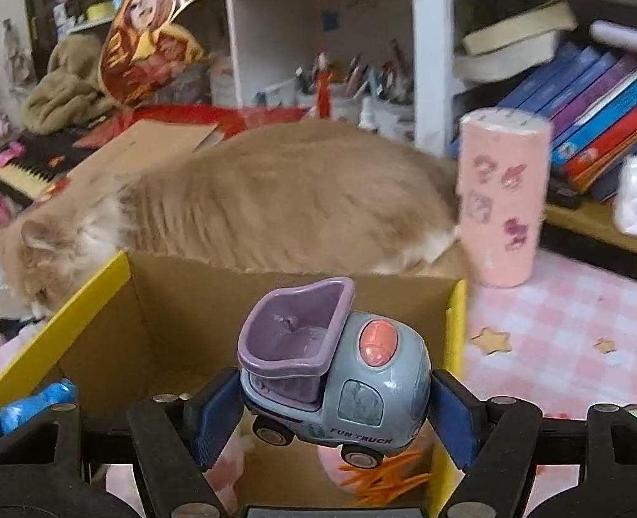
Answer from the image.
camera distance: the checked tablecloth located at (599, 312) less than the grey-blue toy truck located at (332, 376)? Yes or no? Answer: no
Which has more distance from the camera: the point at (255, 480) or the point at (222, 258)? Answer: the point at (222, 258)
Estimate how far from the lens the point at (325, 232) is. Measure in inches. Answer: ~16.7 inches
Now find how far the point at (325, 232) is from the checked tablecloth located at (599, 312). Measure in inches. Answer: ~10.9 inches
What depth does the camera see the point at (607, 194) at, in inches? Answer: ~19.3 inches
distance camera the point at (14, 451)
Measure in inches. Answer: ~2.6 inches
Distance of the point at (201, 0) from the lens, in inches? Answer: ~30.1 inches
